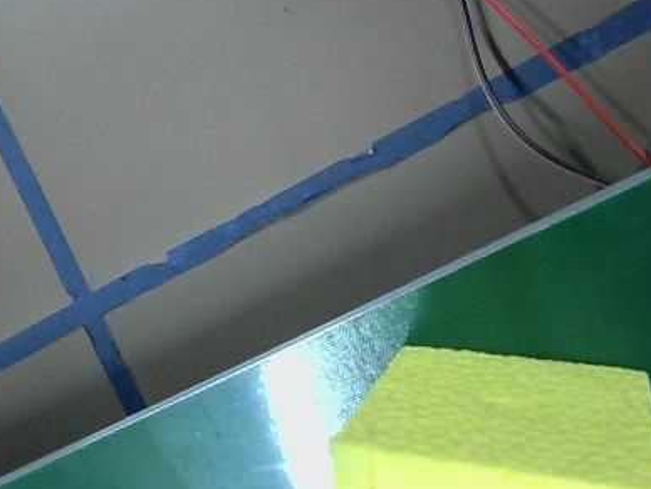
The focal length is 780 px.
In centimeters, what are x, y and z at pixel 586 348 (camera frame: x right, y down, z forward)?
(6.2, 2.5, 18.1)

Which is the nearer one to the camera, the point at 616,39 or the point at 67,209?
the point at 616,39

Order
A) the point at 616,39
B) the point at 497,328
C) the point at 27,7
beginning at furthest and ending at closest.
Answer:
the point at 27,7
the point at 616,39
the point at 497,328

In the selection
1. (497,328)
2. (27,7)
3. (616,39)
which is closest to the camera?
(497,328)

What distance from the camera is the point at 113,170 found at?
0.302m

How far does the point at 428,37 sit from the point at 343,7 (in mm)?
32

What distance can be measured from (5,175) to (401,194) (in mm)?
160

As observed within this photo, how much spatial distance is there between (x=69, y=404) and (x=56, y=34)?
0.144 meters

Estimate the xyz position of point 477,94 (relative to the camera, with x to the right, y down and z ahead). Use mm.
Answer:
(50, -50, 253)

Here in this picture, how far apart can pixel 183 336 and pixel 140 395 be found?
32 millimetres

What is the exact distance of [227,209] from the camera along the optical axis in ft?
0.945

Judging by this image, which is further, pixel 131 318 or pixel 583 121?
pixel 131 318

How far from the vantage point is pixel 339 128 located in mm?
270

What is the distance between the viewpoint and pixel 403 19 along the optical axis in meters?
0.258

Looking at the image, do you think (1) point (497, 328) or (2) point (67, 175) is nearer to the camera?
(1) point (497, 328)

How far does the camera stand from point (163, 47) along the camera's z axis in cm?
28.9

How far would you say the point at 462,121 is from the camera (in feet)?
0.839

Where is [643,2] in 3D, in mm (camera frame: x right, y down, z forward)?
(99, -75, 232)

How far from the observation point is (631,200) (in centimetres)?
17.1

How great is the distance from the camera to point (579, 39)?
0.239m

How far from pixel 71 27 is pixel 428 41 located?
0.137 m

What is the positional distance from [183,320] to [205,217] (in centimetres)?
4.0

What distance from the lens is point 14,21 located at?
1.011 ft
